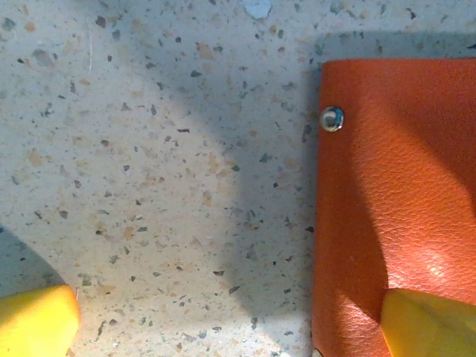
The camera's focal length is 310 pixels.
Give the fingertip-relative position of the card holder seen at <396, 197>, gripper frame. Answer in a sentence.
0.046 meters right, 0.033 meters up and 0.006 meters forward to get there.

